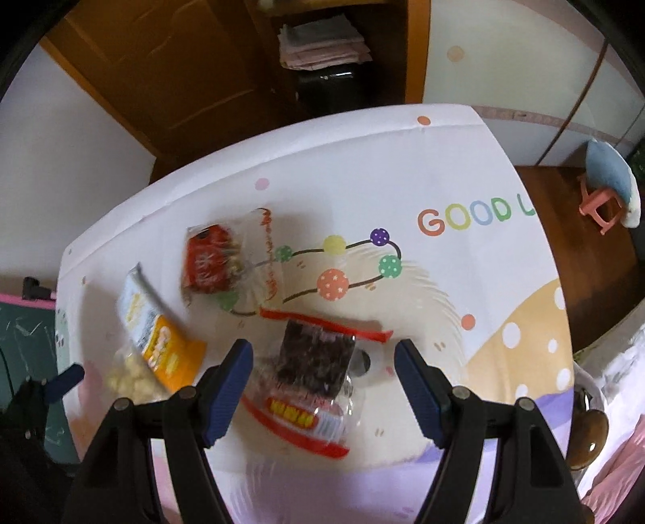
The distance between the lens and the dark filling at 314,362 is 0.13 metres.
Between pixel 522,203 and pixel 296,106, the one more in the foreground is pixel 522,203.
The straight-line distance between pixel 296,106 and pixel 452,197 is 1.24 metres.
Measured from the camera, pixel 177,315 is 0.17 metres away.
